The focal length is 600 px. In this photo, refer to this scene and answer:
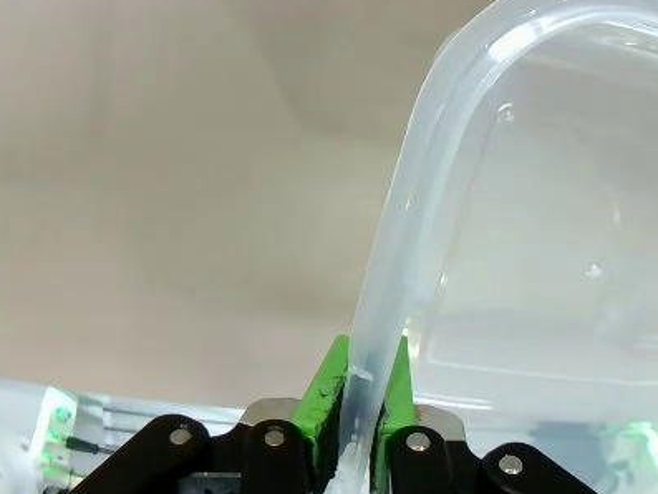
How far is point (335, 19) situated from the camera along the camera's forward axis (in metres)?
0.279

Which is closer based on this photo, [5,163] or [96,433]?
[5,163]

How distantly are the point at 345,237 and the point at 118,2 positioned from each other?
17.7 centimetres

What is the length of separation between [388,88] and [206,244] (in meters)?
0.132

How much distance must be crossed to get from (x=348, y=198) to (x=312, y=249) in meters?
0.038

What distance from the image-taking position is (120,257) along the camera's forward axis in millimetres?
333

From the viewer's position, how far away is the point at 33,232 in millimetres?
318

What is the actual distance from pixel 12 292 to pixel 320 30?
0.240 meters

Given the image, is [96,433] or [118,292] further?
[96,433]

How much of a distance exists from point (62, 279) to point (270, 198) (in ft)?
0.448

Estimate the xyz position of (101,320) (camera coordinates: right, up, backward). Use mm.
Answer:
(-141, -46, -354)

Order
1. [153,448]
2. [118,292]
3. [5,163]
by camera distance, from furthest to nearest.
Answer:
[118,292] → [5,163] → [153,448]

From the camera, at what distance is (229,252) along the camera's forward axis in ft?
1.113

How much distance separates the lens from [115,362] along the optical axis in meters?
0.372

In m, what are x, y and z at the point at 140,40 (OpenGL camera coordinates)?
(-0.092, 0.100, -0.272)

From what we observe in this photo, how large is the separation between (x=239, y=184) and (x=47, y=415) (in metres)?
0.368

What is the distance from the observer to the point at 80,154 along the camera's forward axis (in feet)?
0.977

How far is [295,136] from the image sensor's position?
1.012 ft

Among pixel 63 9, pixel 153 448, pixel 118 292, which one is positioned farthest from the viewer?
pixel 118 292

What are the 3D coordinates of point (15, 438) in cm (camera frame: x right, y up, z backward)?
(-28.5, -17.7, -47.9)

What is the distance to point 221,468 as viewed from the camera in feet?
0.341

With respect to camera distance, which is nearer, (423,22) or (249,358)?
(423,22)

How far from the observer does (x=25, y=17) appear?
0.256 m
